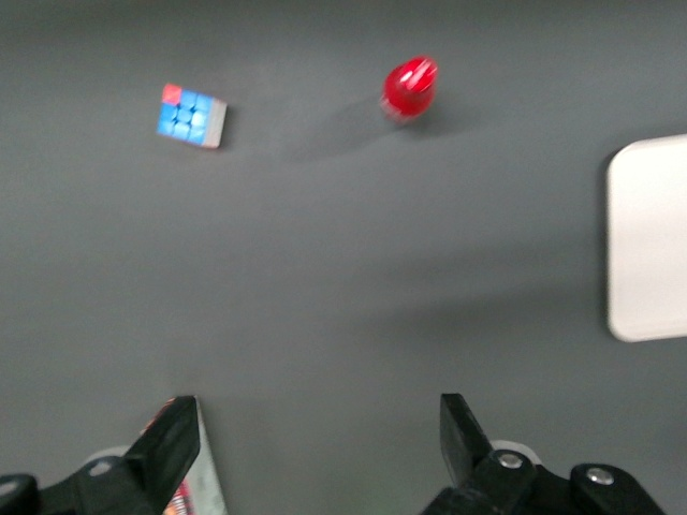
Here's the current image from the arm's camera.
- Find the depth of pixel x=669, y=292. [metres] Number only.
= 0.573
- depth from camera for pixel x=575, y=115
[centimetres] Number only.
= 52.5
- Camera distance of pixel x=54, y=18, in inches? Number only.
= 20.1
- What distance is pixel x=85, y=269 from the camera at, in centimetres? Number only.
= 57.2
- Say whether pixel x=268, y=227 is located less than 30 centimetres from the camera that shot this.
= Nope
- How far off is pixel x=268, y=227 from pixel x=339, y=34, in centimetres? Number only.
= 25.9
